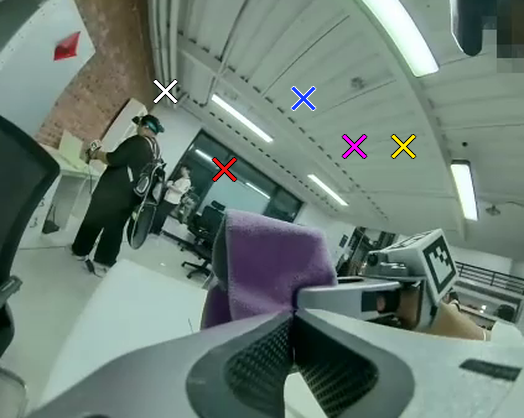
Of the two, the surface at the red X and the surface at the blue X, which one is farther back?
the surface at the red X
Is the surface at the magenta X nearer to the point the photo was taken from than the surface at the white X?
yes
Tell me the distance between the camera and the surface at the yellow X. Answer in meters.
2.0 m
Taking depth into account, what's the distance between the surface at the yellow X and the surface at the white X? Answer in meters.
4.4 m
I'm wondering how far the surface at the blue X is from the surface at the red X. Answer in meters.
2.9 m
